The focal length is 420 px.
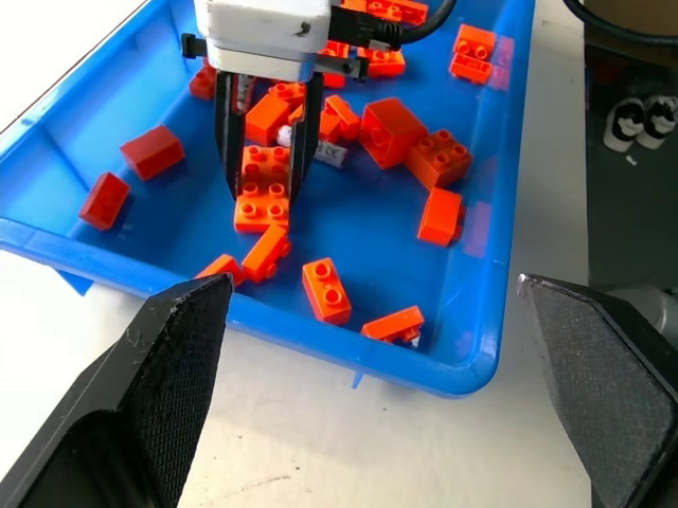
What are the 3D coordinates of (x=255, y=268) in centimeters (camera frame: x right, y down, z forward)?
(-4.1, 0.6, 20.7)

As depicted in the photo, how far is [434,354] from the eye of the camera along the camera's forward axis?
20.3 centimetres

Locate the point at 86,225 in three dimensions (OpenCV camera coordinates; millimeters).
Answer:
(-136, -17, 222)

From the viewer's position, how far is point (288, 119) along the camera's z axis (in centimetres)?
26.6

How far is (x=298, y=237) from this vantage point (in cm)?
23.3

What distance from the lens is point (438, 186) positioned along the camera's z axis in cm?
25.6

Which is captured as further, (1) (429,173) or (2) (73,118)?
(1) (429,173)

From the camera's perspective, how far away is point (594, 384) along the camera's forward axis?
7.2cm

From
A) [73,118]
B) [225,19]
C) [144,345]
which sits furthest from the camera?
[73,118]

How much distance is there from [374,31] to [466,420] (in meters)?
0.18

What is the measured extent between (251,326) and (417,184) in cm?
15.1

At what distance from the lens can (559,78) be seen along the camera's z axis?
1.128 feet

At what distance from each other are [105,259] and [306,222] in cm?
10.9

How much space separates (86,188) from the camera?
0.22 metres

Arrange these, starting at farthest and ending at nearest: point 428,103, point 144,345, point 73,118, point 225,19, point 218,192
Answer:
point 428,103
point 218,192
point 73,118
point 225,19
point 144,345

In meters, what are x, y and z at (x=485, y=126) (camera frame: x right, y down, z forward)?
(0.095, -0.084, 0.267)

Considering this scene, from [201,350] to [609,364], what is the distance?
0.07 metres

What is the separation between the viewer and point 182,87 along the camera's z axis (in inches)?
10.96

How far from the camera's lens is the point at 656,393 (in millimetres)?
59

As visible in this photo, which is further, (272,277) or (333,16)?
(272,277)

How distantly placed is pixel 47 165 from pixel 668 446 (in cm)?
24.2

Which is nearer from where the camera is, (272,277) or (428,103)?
(272,277)

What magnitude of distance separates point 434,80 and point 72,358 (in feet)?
0.96
